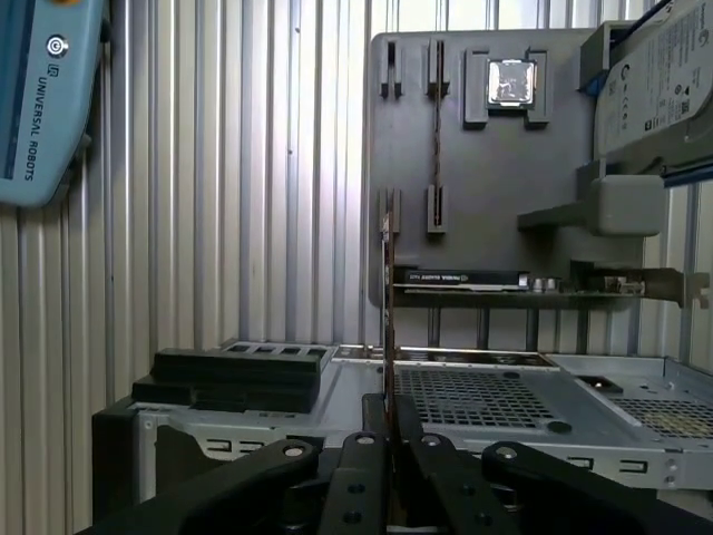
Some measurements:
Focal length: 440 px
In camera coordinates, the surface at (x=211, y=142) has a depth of 14.1 inches.
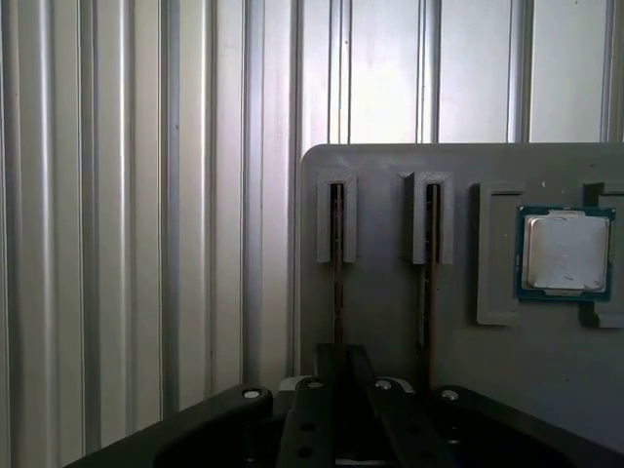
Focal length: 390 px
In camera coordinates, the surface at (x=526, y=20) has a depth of 6.5 inches.
